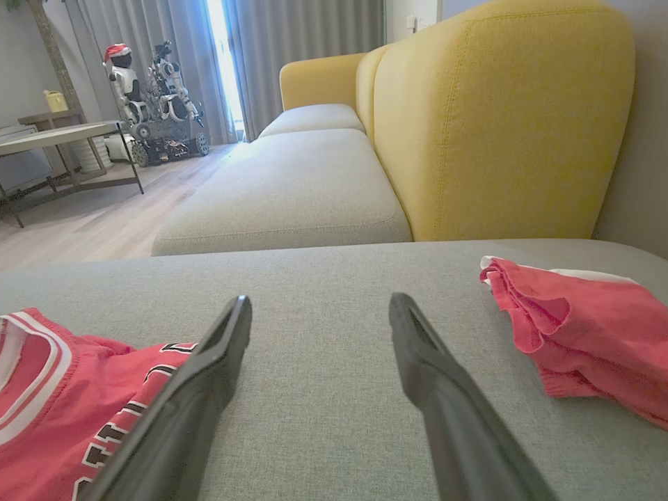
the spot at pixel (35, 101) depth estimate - 269.3 cm
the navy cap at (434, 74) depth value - Not in view
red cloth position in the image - (608, 348)
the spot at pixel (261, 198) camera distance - 78.3 cm
